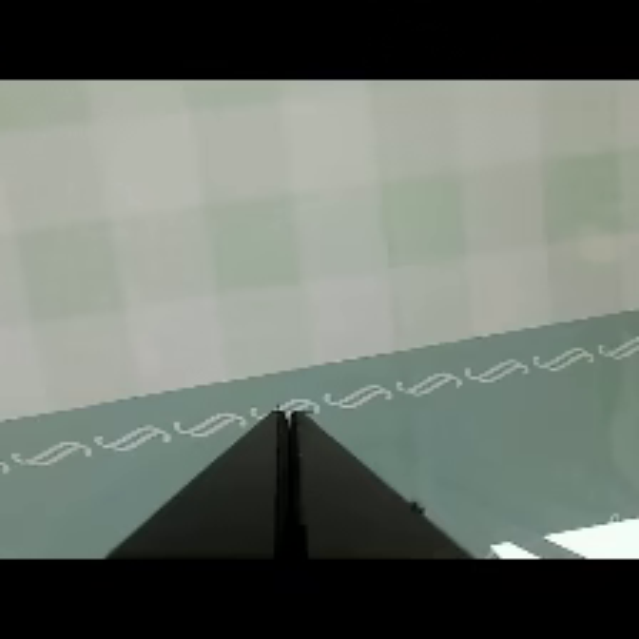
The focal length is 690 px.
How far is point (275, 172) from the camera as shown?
0.974 feet

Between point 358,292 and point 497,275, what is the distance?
6.8cm

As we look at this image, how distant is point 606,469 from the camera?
0.351 m

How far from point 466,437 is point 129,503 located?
162 millimetres

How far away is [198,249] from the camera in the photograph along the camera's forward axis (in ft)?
0.974

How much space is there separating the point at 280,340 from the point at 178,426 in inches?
2.37

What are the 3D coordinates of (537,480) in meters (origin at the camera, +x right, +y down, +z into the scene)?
(0.121, 0.076, 0.345)

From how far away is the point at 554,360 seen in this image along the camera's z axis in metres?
0.336

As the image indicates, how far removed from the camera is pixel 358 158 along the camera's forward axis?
30.2 cm

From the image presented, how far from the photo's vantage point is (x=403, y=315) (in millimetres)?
319

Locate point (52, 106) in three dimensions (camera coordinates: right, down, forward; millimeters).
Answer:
(-99, -91, 277)

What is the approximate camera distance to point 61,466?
30.3cm

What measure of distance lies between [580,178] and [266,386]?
17.6 centimetres

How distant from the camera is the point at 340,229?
306mm

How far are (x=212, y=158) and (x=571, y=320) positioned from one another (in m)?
0.188

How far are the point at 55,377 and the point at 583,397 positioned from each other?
0.252 metres

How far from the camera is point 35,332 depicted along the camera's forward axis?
0.291 m

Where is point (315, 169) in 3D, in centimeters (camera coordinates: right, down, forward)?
(0.8, -7.0, 30.0)
